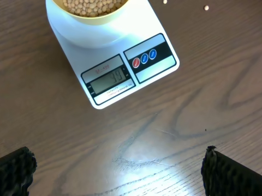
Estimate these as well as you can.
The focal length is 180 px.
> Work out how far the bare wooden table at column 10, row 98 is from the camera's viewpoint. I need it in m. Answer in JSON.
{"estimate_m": 0.27}
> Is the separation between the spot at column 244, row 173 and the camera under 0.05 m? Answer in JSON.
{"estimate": false}
